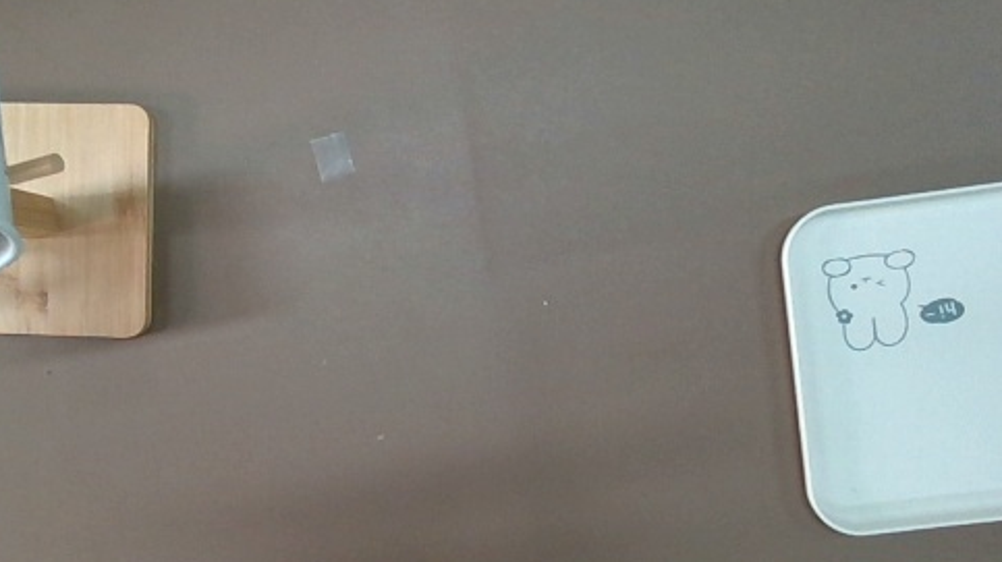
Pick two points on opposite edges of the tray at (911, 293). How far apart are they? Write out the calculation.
Actual size ≈ 22.0 cm
Opposite edges: (907, 196), (943, 526)
Apparent size = √((943 − 907)² + (526 − 196)²) = 332 px
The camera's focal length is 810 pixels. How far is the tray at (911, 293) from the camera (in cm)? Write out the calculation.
Depth = focal length × actual size ÷ apparent size = 810 × 22.0 ÷ 332 = 53.7 cm
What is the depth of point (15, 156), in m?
0.55
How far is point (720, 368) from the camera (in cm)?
53.6
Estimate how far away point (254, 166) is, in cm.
55.0
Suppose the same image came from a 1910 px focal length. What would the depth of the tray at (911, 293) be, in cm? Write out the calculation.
Depth = focal length × actual size ÷ apparent size = 1910 × 22.0 ÷ 332 = 126.6 cm
